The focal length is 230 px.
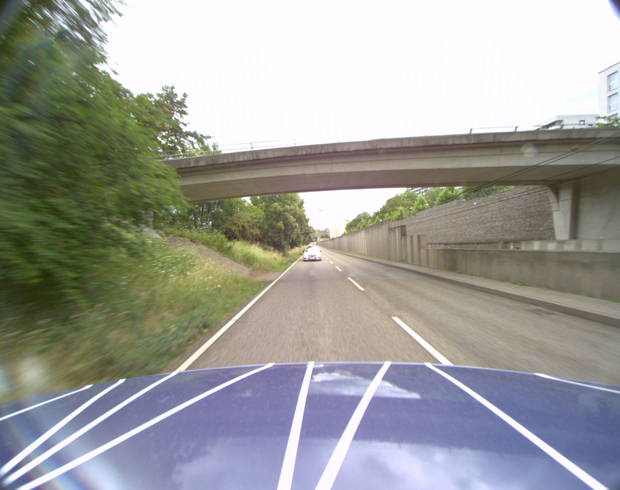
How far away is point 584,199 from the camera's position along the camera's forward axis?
13.1 meters

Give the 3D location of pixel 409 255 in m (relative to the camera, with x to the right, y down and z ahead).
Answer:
(6.30, 0.65, 14.33)

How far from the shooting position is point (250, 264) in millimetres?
16132

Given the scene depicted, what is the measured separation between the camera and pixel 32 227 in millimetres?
3316

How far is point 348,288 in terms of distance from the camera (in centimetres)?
850

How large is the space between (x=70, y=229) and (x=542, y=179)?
20.5m

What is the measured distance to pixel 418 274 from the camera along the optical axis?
10.9 metres

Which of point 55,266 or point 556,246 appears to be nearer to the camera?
point 55,266

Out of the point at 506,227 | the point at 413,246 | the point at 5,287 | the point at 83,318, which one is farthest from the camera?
the point at 506,227

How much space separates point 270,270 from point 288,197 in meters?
15.1

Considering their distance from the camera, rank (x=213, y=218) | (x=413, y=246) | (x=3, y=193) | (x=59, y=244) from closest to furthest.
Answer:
(x=3, y=193) → (x=59, y=244) → (x=413, y=246) → (x=213, y=218)

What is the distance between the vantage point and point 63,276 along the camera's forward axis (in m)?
3.39

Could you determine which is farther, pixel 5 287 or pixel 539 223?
pixel 539 223

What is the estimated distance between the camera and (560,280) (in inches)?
217

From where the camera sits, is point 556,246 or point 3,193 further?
point 556,246

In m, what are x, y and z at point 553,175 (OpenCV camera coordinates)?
(13.52, -3.83, 12.52)

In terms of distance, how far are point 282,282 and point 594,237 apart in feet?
57.5

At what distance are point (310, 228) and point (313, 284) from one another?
32.5 m

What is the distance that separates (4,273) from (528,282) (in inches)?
410

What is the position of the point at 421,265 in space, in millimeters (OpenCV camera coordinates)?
(6297, 1153, 12788)

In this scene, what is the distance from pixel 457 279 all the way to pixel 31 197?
11.4m

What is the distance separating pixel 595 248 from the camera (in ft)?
39.1

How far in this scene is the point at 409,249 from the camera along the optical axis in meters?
14.3
